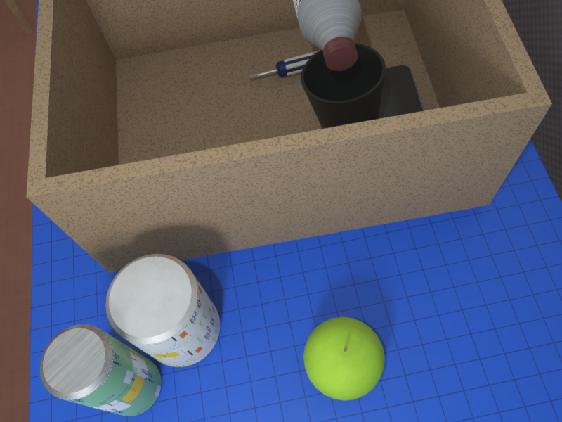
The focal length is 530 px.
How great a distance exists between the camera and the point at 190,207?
0.448 meters

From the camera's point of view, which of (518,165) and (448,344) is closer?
(448,344)

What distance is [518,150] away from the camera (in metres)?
0.452

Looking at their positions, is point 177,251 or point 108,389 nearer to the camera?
point 108,389

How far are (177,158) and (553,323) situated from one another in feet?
1.225

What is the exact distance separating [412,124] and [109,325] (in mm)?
345

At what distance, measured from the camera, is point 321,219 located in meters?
0.514

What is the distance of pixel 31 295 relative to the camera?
21.31 inches

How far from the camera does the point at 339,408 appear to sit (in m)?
0.472

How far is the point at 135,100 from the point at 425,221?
1.207 ft

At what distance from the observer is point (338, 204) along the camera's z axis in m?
0.490

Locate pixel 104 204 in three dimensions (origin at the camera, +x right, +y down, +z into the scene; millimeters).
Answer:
(-141, -5, 421)

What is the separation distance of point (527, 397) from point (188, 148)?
0.423m

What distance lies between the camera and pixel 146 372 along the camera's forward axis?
17.67 inches

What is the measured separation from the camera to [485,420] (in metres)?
0.459

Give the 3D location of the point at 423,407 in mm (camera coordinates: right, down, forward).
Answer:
(126, 174, 467)

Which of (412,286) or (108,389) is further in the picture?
(412,286)

